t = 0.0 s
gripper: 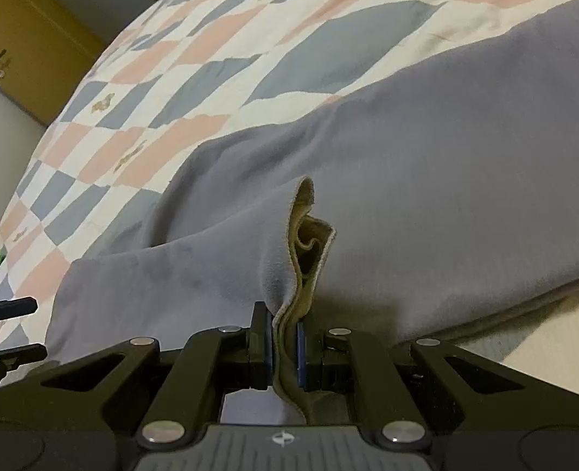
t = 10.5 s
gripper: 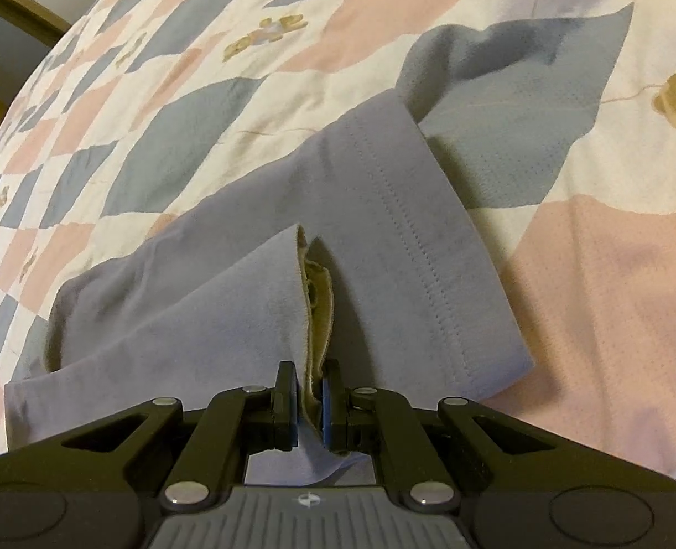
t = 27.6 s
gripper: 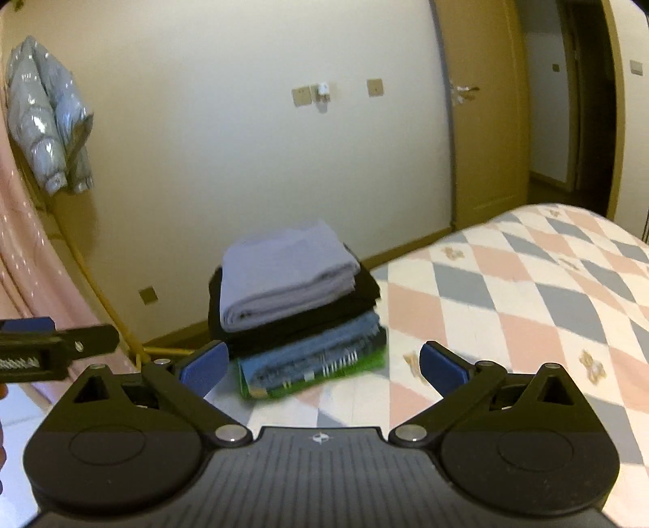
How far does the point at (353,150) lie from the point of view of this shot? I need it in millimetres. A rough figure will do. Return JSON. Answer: {"result_mm": 1479}
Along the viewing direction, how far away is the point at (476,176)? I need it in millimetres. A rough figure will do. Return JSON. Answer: {"result_mm": 1735}
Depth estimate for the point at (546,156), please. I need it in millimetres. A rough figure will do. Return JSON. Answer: {"result_mm": 2387}
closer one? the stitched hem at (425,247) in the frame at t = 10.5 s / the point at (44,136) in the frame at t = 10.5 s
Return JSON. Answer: {"result": "stitched hem at (425,247) in the frame at t = 10.5 s"}
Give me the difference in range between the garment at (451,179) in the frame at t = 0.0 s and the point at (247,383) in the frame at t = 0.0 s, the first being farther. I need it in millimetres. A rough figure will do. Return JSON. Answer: {"result_mm": 92}
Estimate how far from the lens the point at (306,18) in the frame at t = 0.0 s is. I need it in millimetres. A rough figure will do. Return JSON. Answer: {"result_mm": 477}
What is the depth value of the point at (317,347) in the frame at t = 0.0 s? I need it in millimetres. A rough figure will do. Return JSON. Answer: {"result_mm": 101}
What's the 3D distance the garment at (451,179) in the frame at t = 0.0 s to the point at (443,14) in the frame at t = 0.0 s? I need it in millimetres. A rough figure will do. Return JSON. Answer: {"result_mm": 193}
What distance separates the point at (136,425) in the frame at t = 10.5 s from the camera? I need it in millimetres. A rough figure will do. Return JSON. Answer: {"result_mm": 77}
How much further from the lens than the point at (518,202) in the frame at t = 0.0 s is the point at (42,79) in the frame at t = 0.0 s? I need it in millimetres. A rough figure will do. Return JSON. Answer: {"result_mm": 1780}
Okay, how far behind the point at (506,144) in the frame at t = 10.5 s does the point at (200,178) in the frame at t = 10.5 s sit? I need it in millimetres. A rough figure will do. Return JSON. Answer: {"result_mm": 105}
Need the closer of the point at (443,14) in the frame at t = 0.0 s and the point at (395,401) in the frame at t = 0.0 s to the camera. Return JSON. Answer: {"result": "point at (395,401) in the frame at t = 0.0 s"}
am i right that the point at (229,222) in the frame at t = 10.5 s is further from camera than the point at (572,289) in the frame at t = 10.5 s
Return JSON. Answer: {"result": true}
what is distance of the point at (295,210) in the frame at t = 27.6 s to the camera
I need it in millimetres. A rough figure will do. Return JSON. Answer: {"result_mm": 1528}
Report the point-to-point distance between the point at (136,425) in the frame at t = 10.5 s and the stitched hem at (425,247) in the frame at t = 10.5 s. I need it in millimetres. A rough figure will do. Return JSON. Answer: {"result_mm": 114}
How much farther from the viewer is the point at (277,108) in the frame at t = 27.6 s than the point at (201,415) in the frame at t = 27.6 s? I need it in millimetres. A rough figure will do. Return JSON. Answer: {"result_mm": 1181}
